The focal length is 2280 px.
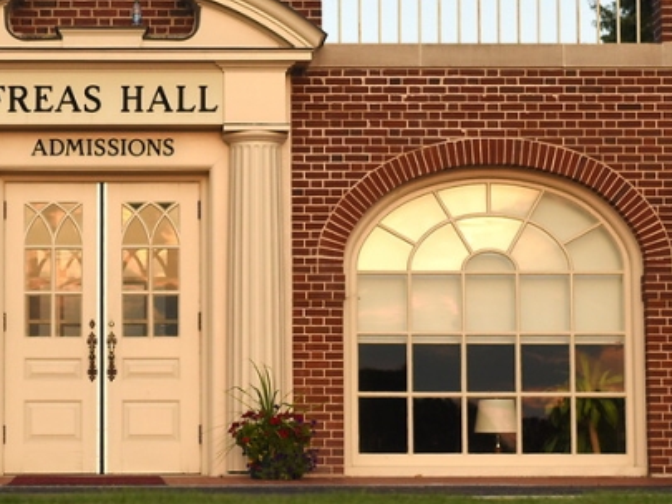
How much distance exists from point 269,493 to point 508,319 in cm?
503

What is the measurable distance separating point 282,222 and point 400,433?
191cm

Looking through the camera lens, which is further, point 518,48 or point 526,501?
point 518,48

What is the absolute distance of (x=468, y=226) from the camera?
59.8ft

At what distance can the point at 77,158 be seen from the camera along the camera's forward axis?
687 inches

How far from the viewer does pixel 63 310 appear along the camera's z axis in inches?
694

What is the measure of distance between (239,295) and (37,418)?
1843 mm

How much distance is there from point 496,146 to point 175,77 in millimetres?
2597

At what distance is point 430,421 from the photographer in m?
18.1

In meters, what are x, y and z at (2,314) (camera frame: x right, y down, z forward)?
(-2.58, 0.49, 17.54)

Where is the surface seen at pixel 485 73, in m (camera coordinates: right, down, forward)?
(1.16, -1.40, 18.04)

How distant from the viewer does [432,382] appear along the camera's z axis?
18104 mm

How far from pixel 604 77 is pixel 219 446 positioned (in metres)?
4.20

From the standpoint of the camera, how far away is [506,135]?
18.1 meters

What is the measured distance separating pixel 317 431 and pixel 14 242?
2.77 metres

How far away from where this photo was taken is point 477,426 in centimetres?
1812

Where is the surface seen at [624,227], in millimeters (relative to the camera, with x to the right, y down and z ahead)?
(2256, -193, 18250)

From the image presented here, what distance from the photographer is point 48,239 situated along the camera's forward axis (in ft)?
58.0

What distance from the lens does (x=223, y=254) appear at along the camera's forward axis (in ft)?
57.9

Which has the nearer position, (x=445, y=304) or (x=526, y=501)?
(x=526, y=501)
